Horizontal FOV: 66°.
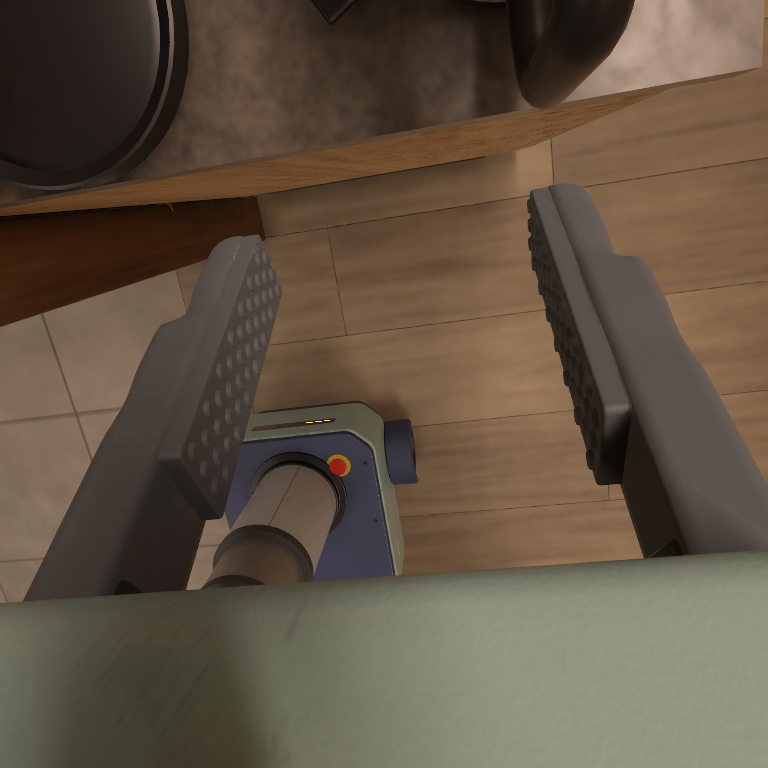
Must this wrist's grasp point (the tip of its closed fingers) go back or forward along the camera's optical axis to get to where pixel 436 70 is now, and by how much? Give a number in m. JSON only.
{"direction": "forward", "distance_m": 0.209}

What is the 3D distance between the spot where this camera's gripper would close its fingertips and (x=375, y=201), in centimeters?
113.6

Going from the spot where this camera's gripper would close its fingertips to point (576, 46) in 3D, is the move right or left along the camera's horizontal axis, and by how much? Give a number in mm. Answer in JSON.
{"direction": "right", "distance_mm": 57}

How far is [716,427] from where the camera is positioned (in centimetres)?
6.6

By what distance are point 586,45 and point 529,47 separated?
11.4 cm

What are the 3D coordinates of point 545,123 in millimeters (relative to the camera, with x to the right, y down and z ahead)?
(133, -214, 485)

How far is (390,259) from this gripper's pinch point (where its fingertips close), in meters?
1.14

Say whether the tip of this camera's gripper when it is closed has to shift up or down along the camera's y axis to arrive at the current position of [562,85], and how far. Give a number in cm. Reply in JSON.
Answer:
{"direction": "up", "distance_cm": 7.8}

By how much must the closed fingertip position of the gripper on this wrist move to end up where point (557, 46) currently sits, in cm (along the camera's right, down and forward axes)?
(5.3, -7.4, 6.0)

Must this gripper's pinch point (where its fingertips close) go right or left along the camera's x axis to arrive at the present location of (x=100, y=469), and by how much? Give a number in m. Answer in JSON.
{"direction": "left", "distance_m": 0.041}

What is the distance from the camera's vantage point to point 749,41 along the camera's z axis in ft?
1.04

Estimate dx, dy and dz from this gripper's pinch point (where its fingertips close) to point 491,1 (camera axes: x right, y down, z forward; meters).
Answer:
(0.054, -0.168, 0.182)

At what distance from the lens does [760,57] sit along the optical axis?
1.051ft

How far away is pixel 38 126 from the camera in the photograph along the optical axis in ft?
1.17

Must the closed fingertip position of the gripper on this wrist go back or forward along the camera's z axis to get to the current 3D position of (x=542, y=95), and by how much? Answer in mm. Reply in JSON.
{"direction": "forward", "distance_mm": 119}

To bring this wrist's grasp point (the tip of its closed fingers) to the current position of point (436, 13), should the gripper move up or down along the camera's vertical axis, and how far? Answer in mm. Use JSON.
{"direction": "up", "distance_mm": 172}

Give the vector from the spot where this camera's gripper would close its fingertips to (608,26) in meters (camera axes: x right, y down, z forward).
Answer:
(0.064, -0.071, 0.044)

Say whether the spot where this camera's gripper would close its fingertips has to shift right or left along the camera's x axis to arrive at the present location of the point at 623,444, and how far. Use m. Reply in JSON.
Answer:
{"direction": "right", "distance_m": 0.028}
